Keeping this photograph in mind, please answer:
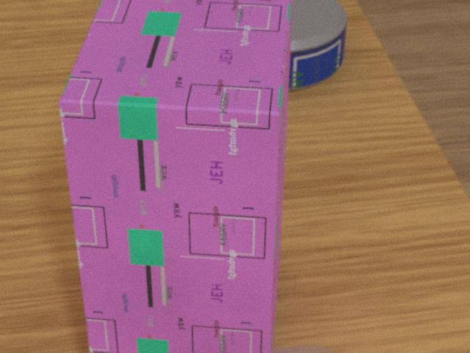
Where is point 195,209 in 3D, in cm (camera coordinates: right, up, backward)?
(-1.2, -1.1, -30.7)

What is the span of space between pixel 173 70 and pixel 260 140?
36 mm

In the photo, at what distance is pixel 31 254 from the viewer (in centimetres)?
46.6

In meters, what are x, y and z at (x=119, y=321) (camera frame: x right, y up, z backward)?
(-0.041, -0.051, -0.342)

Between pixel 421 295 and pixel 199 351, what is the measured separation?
5.48 inches

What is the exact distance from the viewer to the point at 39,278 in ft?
1.487

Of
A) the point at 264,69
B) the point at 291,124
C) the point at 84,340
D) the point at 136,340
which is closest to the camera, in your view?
the point at 264,69

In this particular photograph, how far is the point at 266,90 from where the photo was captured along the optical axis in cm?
29.1

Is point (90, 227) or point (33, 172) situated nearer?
point (90, 227)

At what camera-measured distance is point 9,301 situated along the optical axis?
1.447ft

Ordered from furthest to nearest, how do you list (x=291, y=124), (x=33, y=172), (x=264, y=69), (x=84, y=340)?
(x=291, y=124) > (x=33, y=172) > (x=84, y=340) > (x=264, y=69)

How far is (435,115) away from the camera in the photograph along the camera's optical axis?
2.071 m

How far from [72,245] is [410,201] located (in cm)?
17.3

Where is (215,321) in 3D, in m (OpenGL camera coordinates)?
(-0.007, -0.051, -0.338)

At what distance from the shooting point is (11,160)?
0.524m

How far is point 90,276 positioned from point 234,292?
4.9 centimetres

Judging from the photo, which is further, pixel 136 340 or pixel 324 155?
pixel 324 155

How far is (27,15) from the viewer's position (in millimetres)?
649

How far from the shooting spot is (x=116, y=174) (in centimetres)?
30.1

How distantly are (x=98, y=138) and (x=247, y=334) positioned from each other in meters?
0.094

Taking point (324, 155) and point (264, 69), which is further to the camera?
point (324, 155)

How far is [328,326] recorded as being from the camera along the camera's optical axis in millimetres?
431

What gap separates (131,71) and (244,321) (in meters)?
0.097
